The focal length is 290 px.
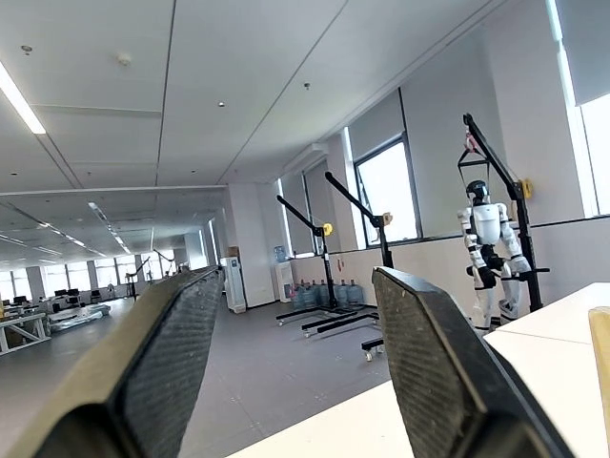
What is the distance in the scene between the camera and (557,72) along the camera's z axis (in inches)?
77.27

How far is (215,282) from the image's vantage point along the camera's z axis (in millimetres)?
94

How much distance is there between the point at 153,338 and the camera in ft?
0.20

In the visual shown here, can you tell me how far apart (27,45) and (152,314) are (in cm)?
291.6

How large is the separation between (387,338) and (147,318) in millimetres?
67

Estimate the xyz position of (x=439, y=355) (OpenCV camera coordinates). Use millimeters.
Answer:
(30, 23, 64)

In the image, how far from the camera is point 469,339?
0.208ft

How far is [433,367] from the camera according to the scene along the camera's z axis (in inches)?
2.59

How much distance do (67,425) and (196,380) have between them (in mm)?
30

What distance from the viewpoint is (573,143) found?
1.95 meters

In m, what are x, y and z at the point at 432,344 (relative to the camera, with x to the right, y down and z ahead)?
(0.029, 0.021, 0.065)

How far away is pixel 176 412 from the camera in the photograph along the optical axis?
0.234ft

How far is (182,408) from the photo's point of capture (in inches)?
2.90

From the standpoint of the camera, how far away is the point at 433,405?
2.66 inches

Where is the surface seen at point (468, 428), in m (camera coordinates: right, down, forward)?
(0.034, 0.037, 0.061)
